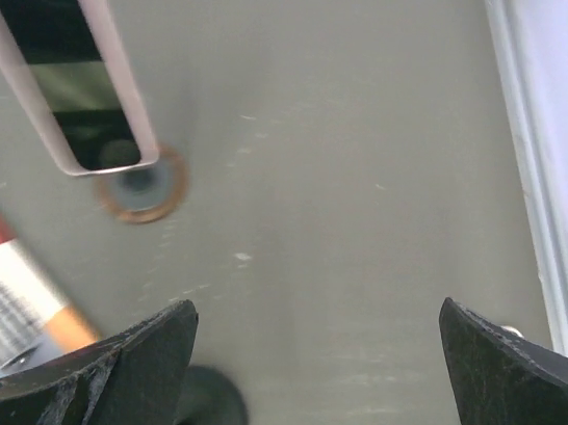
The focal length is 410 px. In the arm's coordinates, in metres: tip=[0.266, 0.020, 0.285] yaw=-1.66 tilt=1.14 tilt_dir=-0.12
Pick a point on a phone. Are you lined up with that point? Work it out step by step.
Phone: pixel (63, 64)
Going straight down, the gripper lands at: (306, 343)
Offset right in the image ~ -0.189 m
Offset up in the image ~ 0.198 m
Image right, in the arm's axes = (cos(yaw), sin(yaw)) = (cos(-1.66), sin(-1.66)) = (-0.089, -0.996)
Image up, in the arm's axes = (-sin(yaw), cos(yaw)) = (0.996, -0.089)
Move = offset right * image right + offset up * image up = -0.189 * (-0.089, -0.996) + 0.198 * (0.996, -0.089) = (0.214, 0.171) m
Target = tip + move = (0.266, 0.020) + (0.214, 0.171) = (0.480, 0.191) m
Distance to move = sqrt(0.214**2 + 0.171**2) = 0.274 m
Lined up (within 0.02 m)? 0.274 >= 0.02, so no
